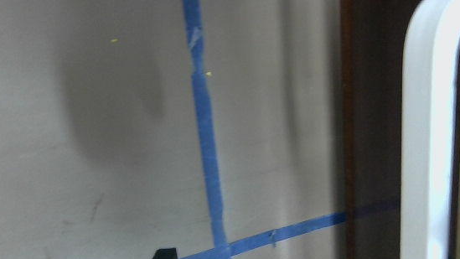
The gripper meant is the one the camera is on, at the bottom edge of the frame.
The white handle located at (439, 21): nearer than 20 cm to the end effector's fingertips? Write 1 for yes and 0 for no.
1
